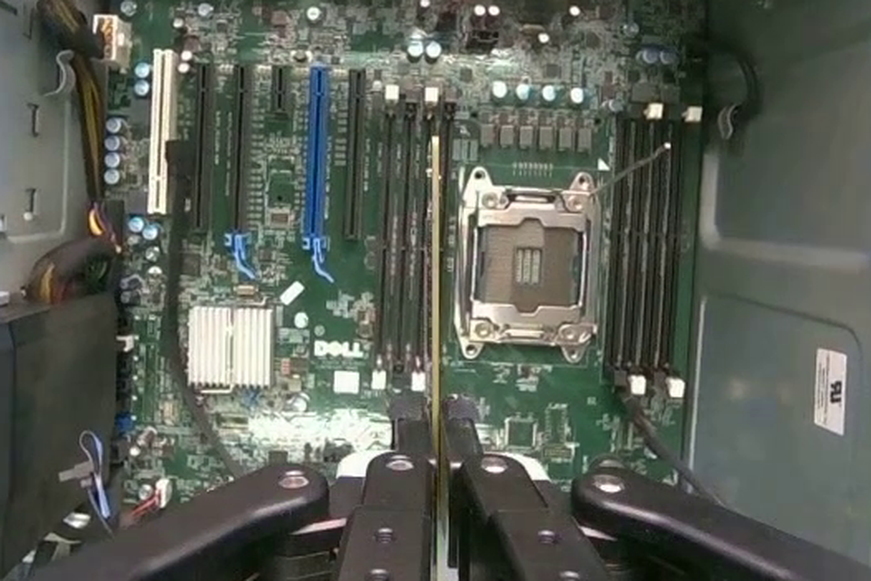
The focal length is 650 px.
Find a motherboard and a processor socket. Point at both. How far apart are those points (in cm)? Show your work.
Motherboard: pixel (340, 124), depth ≈ 35.5 cm
Processor socket: pixel (529, 244), depth ≈ 35.3 cm
Difference in the image plane ≈ 12.1 cm
Depth difference = 35.5 - 35.3 = 0.2 cm
Distance = √(difference in the image plane² + depth difference²) = √(12.1² + 0.2²) = 12.1 cm
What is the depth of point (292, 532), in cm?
9.6
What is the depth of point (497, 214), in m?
0.351
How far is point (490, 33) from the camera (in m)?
0.343
